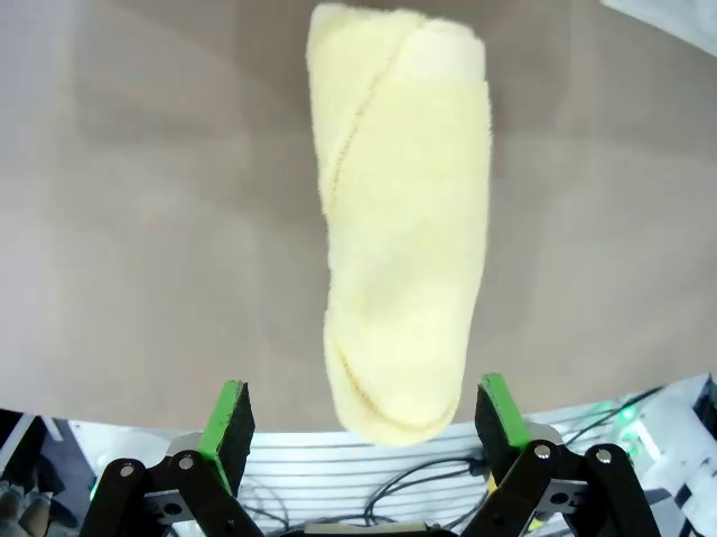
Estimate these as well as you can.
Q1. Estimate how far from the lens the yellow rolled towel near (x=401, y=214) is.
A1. Approximately 162mm.

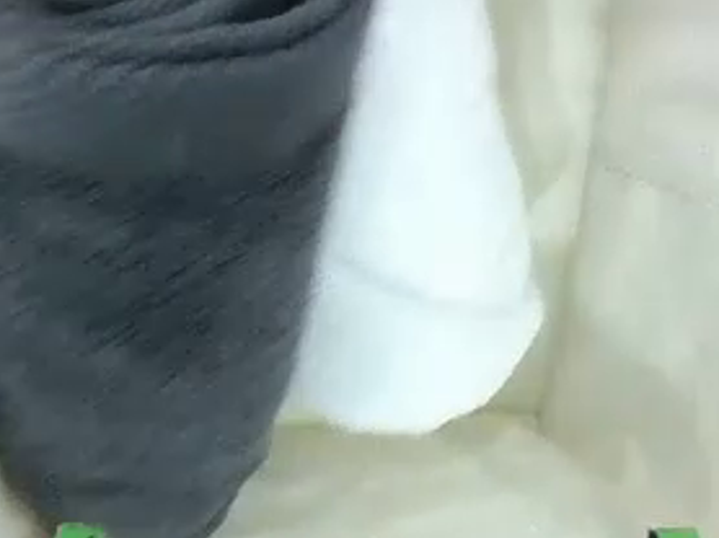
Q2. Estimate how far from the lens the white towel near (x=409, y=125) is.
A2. Approximately 222mm.

